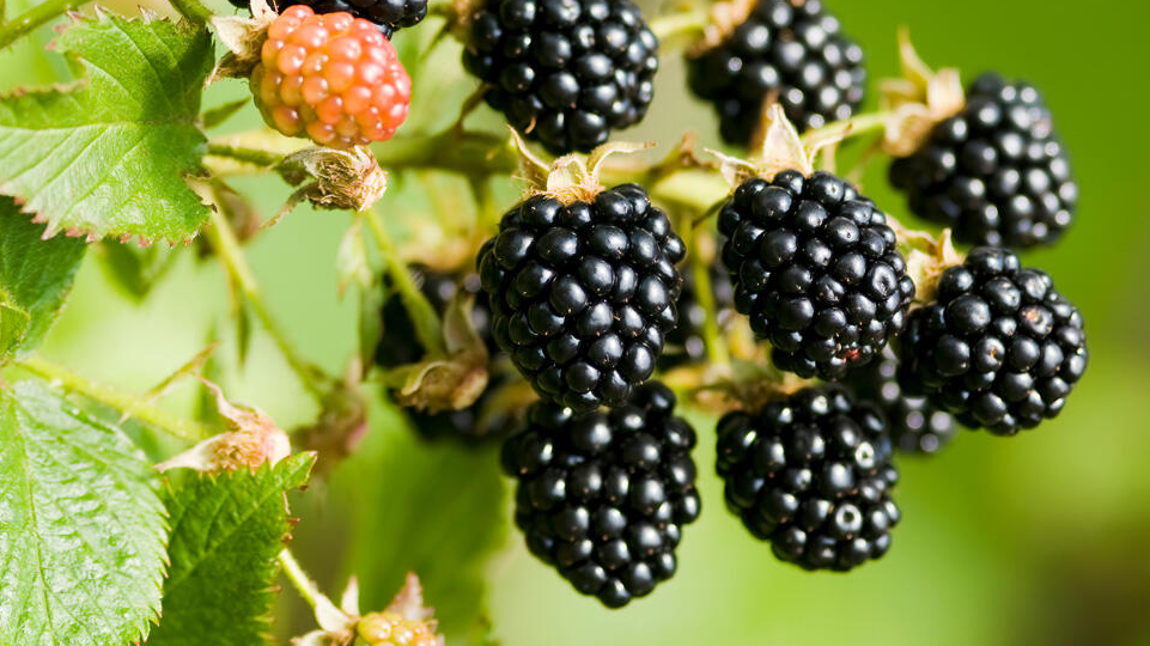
Distance of the unripe berry with yellow tint located at [329, 79] from the lens? 19.1 cm
Is the spot at [974, 111] set back farther from the camera than the spot at [28, 524]? Yes
Estimate the distance between the camera and the spot at [838, 463]. 21.9 cm
Distance of the spot at [565, 104] from camera < 51 cm? Yes
